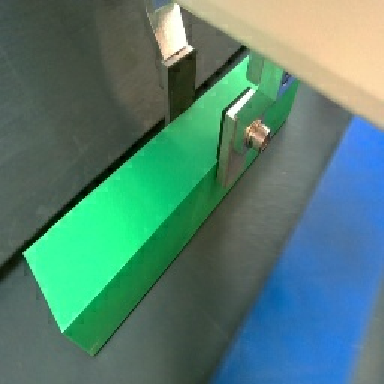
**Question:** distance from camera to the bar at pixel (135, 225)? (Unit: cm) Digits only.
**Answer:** 11.0

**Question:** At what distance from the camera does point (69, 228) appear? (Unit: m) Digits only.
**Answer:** 0.108

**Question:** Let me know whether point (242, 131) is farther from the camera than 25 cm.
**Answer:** no

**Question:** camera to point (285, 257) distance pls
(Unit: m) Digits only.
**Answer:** 0.105

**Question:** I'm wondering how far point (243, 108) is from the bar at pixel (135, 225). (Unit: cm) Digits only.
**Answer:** 6.4

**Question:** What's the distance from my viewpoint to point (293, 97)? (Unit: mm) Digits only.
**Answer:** 186

